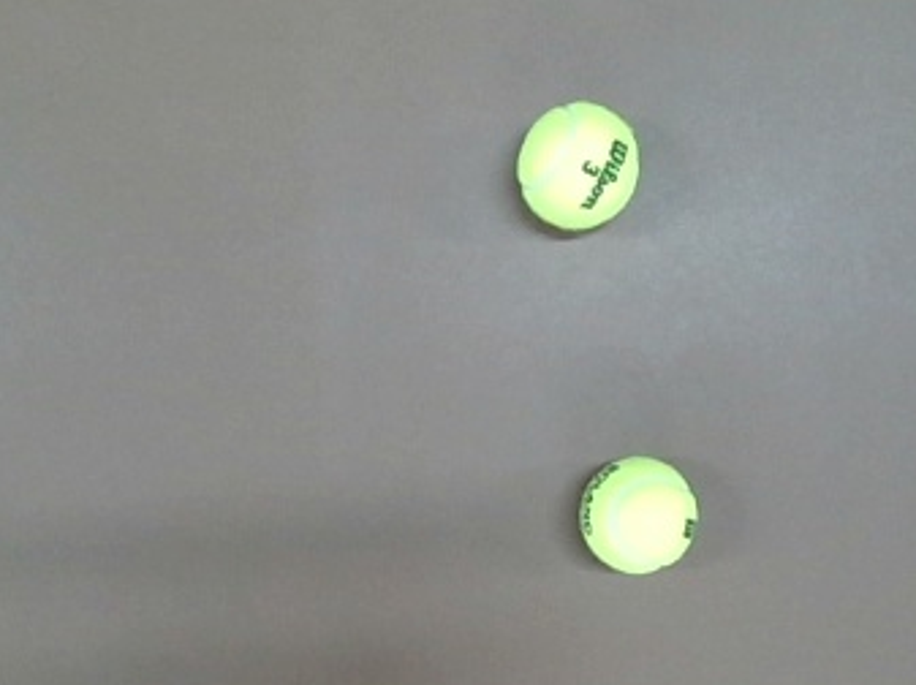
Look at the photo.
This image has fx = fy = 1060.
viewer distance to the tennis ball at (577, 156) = 0.56m
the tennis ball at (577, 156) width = 0.07m
